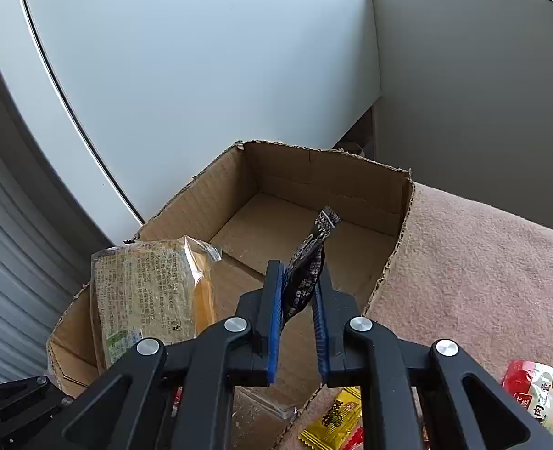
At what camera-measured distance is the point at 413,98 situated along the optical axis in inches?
22.51

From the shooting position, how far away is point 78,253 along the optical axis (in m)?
0.34

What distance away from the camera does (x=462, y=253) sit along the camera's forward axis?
18.5 cm

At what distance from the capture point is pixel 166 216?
8.36 inches

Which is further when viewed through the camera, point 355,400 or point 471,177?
point 471,177

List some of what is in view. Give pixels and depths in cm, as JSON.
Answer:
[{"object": "small black sachet", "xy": [308, 266], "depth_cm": 10.0}, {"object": "pink tablecloth", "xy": [522, 270], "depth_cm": 15.7}, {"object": "yellow sachet", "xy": [331, 420], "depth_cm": 13.3}]

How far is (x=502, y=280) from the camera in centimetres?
16.0

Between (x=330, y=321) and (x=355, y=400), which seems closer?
(x=330, y=321)

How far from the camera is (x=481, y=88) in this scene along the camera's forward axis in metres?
0.44

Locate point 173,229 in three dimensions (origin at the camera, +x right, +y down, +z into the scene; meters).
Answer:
(-0.084, 0.005, 0.220)

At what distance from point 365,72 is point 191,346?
2.036 feet

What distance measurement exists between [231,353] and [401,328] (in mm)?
137

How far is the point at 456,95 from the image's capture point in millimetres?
491

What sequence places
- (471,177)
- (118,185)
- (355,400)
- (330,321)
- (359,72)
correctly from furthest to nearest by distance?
(471,177) → (359,72) → (118,185) → (355,400) → (330,321)

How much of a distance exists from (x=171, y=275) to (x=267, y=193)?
0.515 ft

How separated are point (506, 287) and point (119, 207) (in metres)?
0.34

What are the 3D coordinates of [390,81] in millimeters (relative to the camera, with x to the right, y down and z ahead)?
(277, -346, 580)

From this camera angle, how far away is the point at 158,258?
14.4cm
